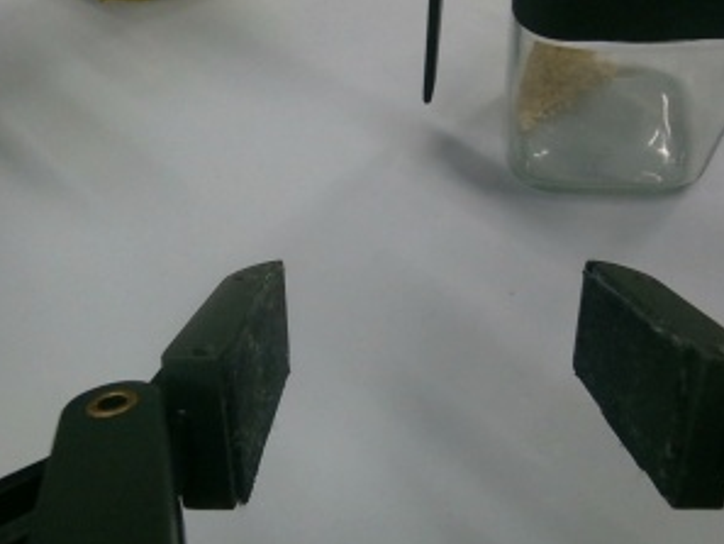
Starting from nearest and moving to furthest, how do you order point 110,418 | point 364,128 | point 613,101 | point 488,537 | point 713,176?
1. point 110,418
2. point 488,537
3. point 613,101
4. point 713,176
5. point 364,128

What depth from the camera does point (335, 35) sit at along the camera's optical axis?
0.271 meters

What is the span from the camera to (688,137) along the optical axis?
16.5 cm

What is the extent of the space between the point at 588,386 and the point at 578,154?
10.7 centimetres

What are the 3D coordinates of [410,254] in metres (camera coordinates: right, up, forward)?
(0.018, 0.006, 0.190)

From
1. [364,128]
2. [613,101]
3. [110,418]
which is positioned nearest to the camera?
[110,418]

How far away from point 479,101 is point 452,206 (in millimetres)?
58

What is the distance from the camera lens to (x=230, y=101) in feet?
0.849

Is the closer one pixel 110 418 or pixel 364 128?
pixel 110 418

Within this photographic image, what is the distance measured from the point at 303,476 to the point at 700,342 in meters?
0.117

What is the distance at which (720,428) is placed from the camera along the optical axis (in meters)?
0.069

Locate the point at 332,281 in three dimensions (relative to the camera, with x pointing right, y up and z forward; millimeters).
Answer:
(-10, -3, 191)

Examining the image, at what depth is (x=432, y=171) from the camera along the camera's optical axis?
209mm

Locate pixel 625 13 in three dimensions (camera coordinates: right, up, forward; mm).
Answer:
(69, 68, 134)

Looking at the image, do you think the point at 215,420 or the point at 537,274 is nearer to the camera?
the point at 215,420

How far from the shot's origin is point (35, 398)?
19.0 cm

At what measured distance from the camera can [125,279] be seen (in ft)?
0.692

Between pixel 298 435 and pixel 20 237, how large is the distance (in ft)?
0.530

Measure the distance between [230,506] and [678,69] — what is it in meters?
0.158

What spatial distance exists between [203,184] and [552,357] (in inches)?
6.24

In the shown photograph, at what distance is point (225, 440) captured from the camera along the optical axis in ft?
0.234

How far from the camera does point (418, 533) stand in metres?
0.141

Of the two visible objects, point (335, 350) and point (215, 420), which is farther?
point (335, 350)
